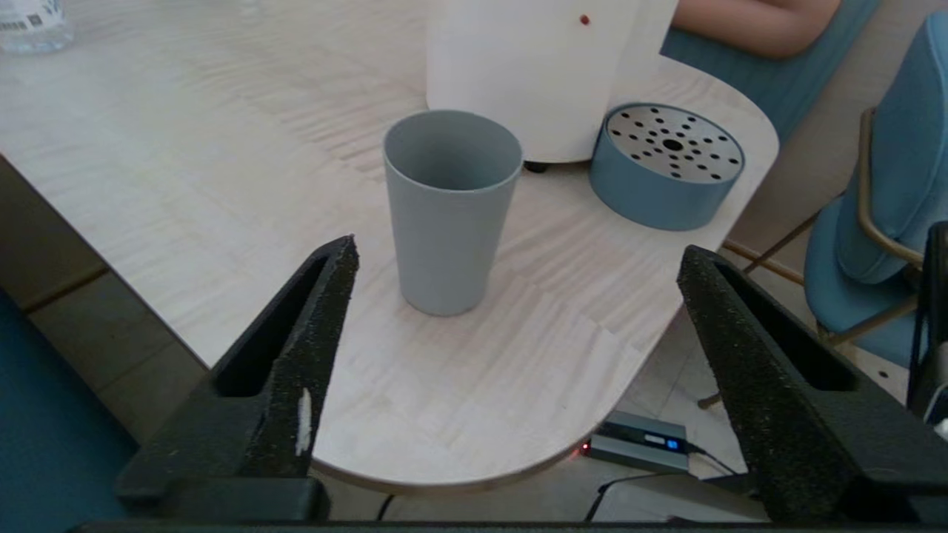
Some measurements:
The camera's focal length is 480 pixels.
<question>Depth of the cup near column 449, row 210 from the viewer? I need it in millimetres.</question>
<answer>The cup near column 449, row 210 sits about 257mm away.</answer>
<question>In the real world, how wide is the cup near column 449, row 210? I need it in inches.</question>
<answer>I'd say 3in.</answer>
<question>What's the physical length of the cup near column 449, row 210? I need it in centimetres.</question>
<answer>Probably 13cm.</answer>
